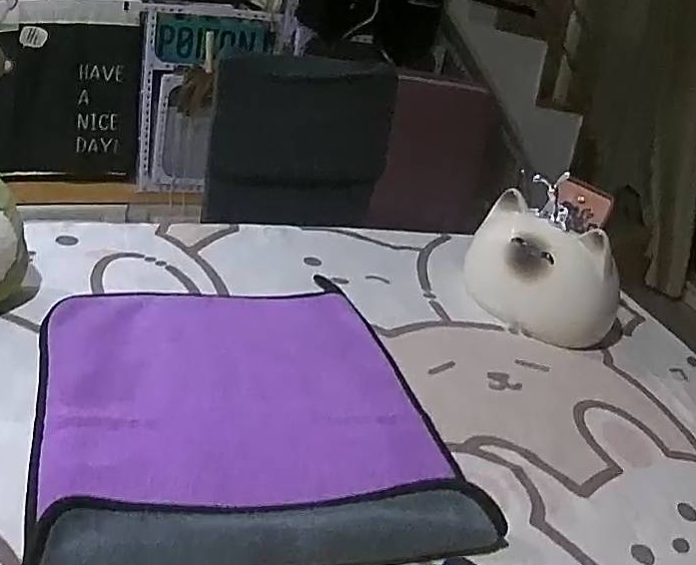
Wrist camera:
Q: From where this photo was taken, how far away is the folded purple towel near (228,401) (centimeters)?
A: Its depth is about 52.7 cm.
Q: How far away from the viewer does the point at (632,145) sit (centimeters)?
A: 322.6 cm.
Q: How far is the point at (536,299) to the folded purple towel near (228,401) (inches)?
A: approx 13.4 in
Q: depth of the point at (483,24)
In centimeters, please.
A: Around 234.3 cm.
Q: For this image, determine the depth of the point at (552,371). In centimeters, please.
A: About 68.1 cm from the camera.
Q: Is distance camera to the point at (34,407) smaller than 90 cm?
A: Yes.
